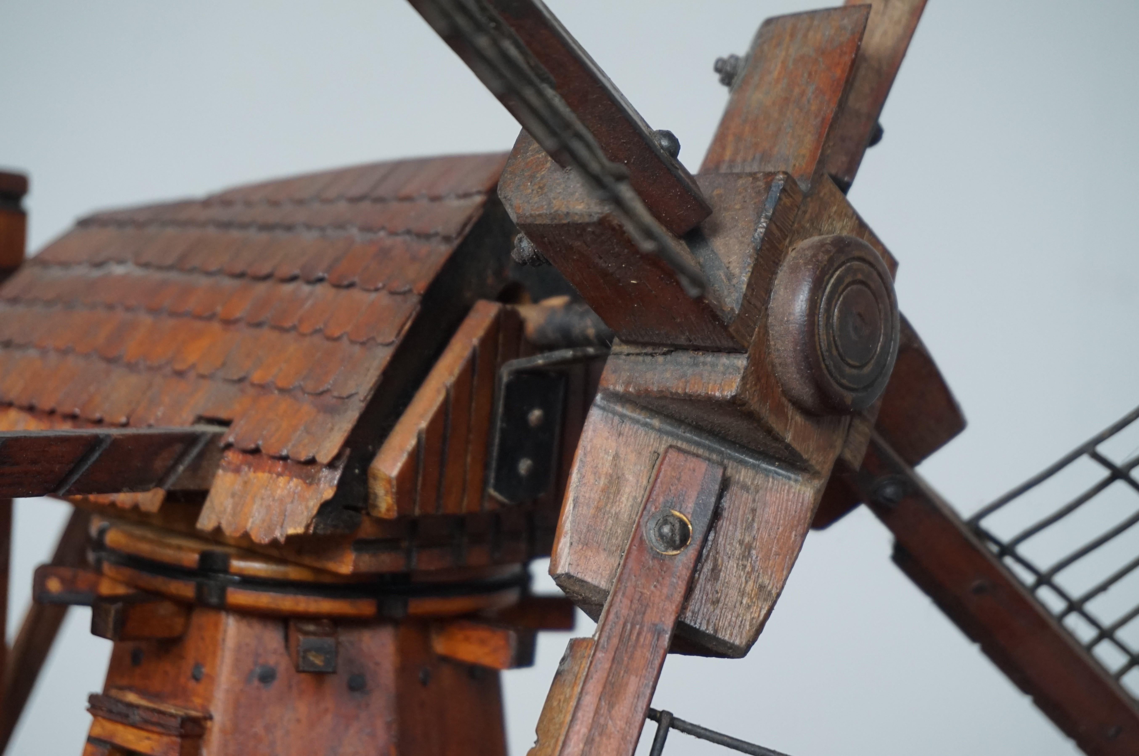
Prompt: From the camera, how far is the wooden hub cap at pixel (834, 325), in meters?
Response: 0.402

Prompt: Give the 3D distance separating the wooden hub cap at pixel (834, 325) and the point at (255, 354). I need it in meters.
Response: 0.198

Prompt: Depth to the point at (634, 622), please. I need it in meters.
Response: 0.400

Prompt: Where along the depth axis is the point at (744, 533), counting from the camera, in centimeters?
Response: 41.1

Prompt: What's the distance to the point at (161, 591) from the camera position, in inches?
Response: 20.8

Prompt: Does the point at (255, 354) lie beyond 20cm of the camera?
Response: Yes

